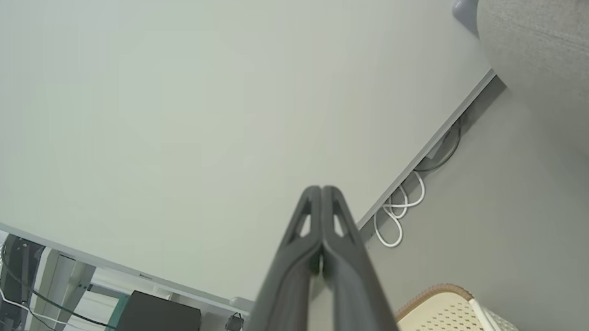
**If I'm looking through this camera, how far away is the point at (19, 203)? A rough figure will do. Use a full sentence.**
The depth of the point at (19, 203) is 76 cm.

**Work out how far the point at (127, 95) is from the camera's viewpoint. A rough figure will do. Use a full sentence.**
Along the camera's viewing axis, the point at (127, 95) is 65 cm out.

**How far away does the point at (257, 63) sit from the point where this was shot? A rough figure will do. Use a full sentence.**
Seen from the camera, the point at (257, 63) lies at a depth of 63 cm.

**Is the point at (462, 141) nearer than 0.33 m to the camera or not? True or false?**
false

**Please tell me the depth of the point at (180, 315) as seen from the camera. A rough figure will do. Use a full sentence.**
The distance between the lens and the point at (180, 315) is 201 cm.

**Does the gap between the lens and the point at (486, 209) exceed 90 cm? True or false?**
false

